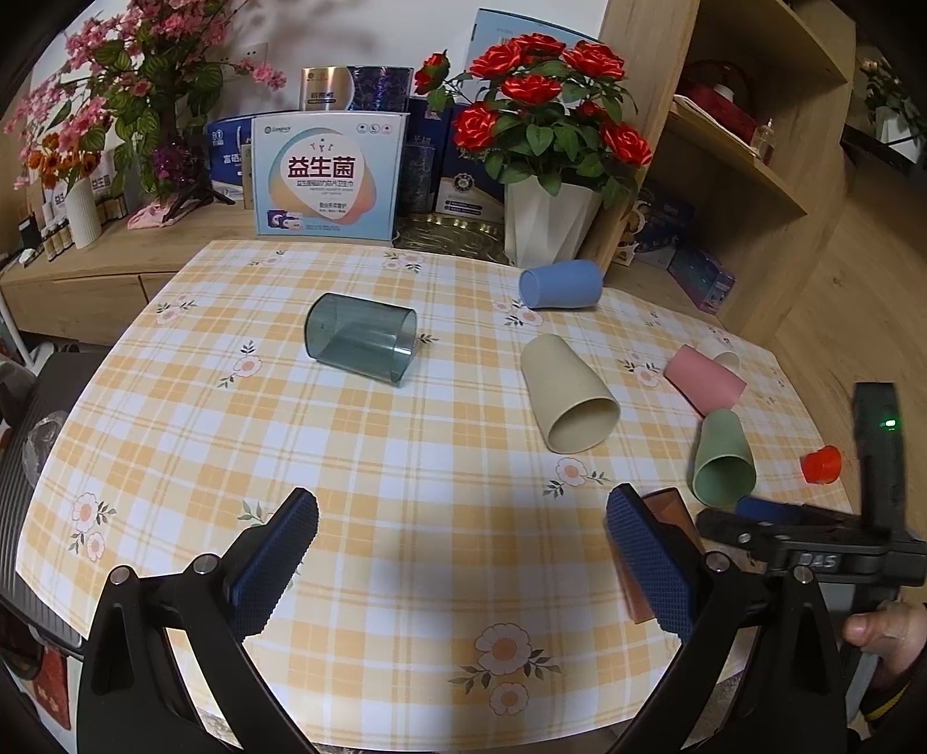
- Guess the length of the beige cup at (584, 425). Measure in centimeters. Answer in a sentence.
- Measured end to end, the beige cup at (584, 425) is approximately 12.1 centimeters.
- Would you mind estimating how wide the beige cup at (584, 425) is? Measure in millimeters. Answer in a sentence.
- For the beige cup at (584, 425), the width is 65 millimeters.
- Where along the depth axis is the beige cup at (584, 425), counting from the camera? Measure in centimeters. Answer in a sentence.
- In camera coordinates, the beige cup at (584, 425) has a depth of 33.2 centimeters.
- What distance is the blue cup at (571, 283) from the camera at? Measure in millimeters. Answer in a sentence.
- Measured from the camera, the blue cup at (571, 283) is 464 millimeters away.
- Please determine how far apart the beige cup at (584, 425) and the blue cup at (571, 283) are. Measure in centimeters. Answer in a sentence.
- The beige cup at (584, 425) and the blue cup at (571, 283) are 22.5 centimeters apart.
